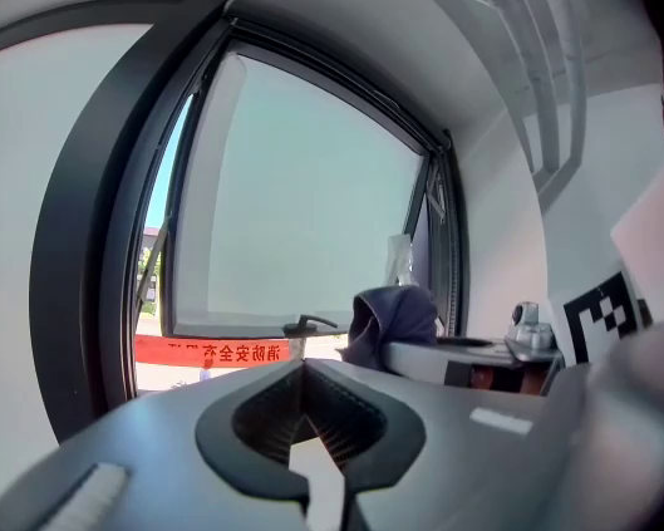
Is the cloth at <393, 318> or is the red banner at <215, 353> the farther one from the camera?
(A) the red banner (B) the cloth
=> A
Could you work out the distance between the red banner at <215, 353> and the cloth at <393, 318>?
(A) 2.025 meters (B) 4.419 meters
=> B
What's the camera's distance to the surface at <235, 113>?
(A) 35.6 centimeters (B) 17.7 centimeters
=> A
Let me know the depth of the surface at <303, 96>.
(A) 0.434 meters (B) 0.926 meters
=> A
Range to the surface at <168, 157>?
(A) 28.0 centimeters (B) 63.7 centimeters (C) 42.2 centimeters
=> A
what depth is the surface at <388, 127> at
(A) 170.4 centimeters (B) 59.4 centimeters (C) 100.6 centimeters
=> B
